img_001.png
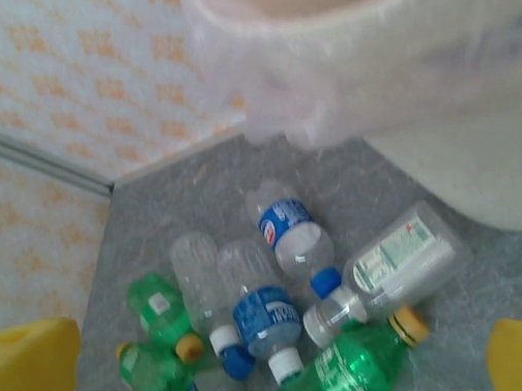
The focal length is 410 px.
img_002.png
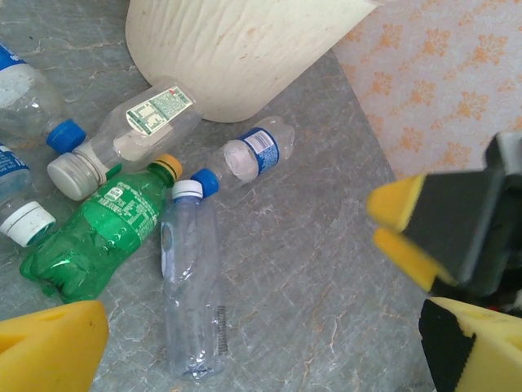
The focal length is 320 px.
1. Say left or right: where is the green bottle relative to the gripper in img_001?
right
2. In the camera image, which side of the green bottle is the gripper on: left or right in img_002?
right
